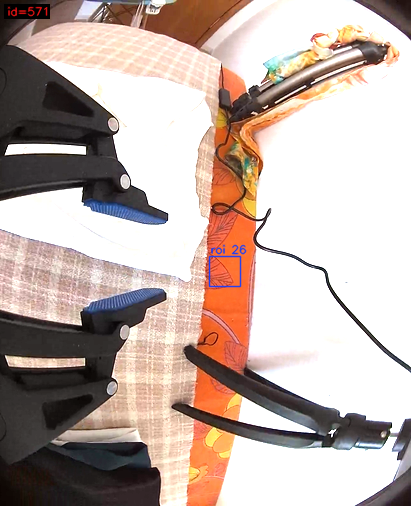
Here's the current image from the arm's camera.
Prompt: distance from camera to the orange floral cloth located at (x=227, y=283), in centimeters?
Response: 23.2

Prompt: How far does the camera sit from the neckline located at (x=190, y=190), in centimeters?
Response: 21.2

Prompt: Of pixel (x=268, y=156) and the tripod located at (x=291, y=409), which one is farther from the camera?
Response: pixel (x=268, y=156)

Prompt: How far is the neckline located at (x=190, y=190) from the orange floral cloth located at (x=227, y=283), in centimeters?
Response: 11.8

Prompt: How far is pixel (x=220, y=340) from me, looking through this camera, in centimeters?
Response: 21.4

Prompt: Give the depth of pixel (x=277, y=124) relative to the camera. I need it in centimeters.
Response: 26.4

